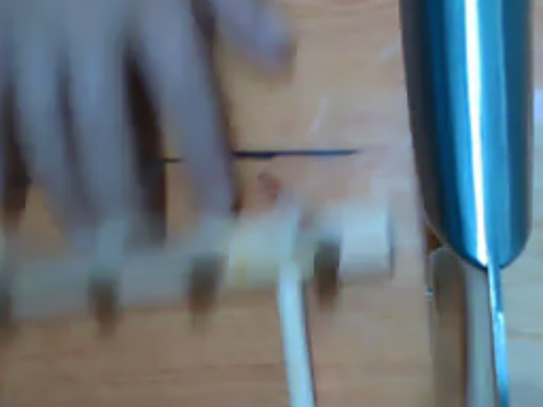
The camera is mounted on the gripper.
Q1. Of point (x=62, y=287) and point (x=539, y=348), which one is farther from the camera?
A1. point (x=62, y=287)

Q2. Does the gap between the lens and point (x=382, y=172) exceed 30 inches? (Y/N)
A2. N

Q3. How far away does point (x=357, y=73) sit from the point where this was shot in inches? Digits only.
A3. 14.5

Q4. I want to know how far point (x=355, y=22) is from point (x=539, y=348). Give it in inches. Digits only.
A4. 5.5

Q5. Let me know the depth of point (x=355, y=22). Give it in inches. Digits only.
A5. 14.6

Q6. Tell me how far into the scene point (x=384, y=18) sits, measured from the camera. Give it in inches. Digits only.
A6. 14.5

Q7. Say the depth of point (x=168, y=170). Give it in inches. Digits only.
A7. 15.0

